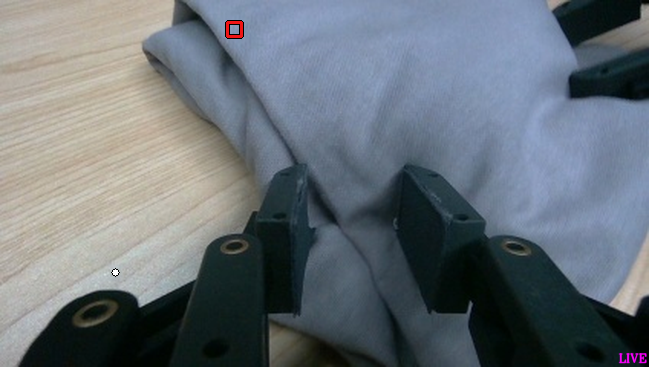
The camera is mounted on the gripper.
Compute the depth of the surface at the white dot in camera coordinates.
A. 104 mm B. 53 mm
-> A
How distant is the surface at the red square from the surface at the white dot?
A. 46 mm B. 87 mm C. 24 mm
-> B
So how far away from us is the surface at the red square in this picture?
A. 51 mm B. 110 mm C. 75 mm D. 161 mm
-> B
